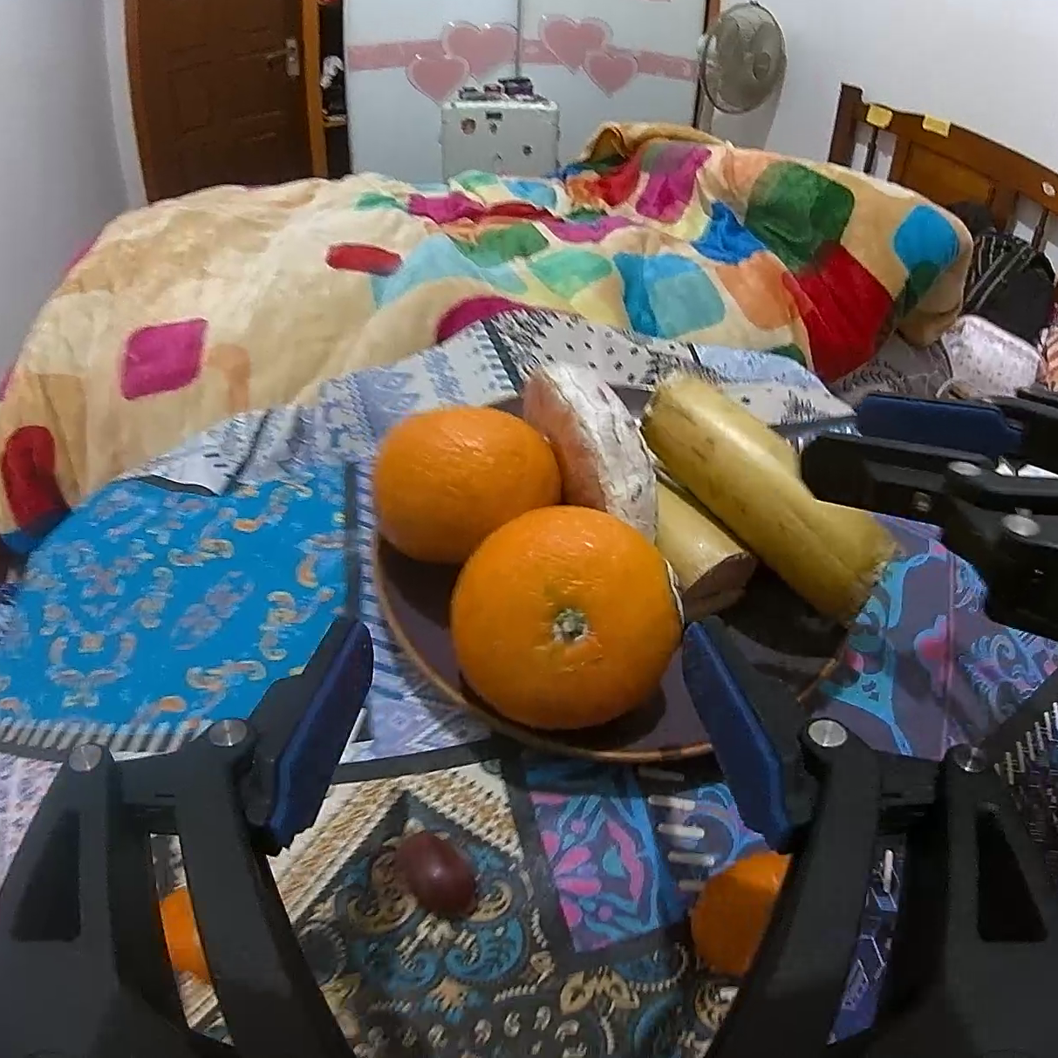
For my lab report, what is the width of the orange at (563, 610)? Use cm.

Roughly 5.8 cm

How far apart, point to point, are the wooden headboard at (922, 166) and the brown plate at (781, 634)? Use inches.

Roughly 59.2 in

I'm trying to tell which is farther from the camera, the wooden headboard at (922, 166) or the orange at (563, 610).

The wooden headboard

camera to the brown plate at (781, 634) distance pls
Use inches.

Roughly 6.8 in

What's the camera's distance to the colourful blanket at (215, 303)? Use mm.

Roughly 434 mm

